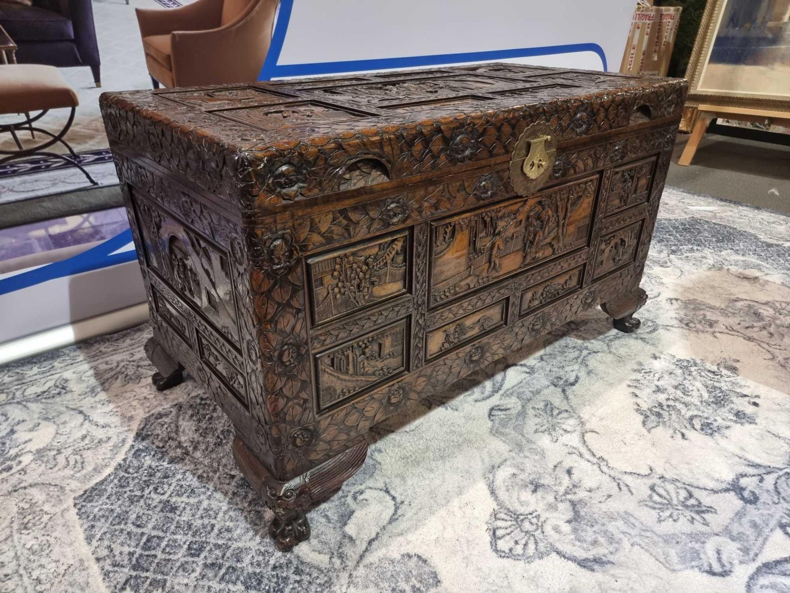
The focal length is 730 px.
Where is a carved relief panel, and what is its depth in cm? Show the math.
Pixel: (409, 89)
Endpoints: (305, 89), (512, 81)
Size in pixels = sqrt((512 - 305)^2 + (89 - 81)^2) = 207 px
True size: about 38.2 cm
Depth = focal length * true size / size in pixels = 730 * 38.2 / 207 = 134.7 cm
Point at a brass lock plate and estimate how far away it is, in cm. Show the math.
Pixel: (533, 159)
Endpoints: (521, 194), (543, 123)
Size in pixels = sqrt((543 - 521)^2 + (194 - 123)^2) = 74 px
True size: about 12.6 cm
Depth = focal length * true size / size in pixels = 730 * 12.6 / 74 = 124.3 cm
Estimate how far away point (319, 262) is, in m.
1.042
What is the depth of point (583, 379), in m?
1.546
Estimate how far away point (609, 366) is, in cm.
159.5
